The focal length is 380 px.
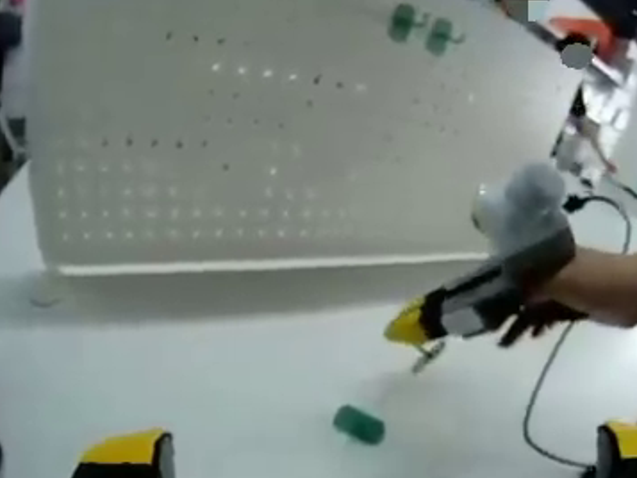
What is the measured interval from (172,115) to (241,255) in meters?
0.19

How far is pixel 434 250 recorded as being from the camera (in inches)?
22.21

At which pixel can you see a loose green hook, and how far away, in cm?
(359, 427), 28.6 cm

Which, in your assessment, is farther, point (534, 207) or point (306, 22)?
point (306, 22)

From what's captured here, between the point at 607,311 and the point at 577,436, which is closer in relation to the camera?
the point at 607,311

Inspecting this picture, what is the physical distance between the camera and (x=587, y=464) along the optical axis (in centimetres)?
26.0

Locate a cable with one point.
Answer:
(532, 402)

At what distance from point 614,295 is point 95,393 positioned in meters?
0.42

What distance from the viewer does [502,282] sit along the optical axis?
262 millimetres

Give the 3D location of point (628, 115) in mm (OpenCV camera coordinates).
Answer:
(4064, -1770, 3630)

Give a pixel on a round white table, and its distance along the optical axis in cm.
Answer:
(163, 355), 32.0 cm

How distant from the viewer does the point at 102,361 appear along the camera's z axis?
0.970 feet

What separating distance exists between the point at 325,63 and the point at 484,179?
302 mm

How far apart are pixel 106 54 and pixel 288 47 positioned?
175 millimetres

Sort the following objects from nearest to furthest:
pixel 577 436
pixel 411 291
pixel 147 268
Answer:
pixel 577 436 → pixel 147 268 → pixel 411 291

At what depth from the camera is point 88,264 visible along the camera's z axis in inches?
14.93

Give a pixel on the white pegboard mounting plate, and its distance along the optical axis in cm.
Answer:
(289, 106), 36.9 cm

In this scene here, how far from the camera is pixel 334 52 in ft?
1.15

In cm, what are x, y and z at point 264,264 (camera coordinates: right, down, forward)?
(-6.7, 3.1, 46.6)

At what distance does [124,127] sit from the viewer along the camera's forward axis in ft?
1.05

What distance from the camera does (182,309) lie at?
378 mm
